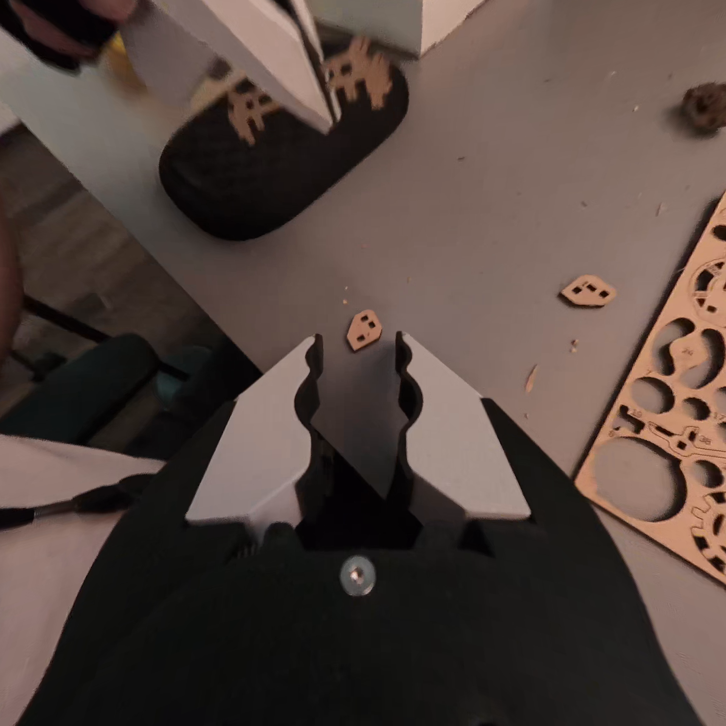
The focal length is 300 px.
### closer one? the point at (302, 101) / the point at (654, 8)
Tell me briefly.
It's the point at (302, 101).

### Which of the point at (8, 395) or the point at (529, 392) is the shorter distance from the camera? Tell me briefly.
The point at (529, 392) is in front.

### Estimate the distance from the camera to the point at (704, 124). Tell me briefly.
Around 17.5 centimetres.

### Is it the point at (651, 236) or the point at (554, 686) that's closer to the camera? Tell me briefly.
Closer: the point at (554, 686)

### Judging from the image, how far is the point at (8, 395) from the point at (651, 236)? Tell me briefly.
Straight line: 168.3 centimetres.

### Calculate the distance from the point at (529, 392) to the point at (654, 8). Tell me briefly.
31.6 centimetres or so.

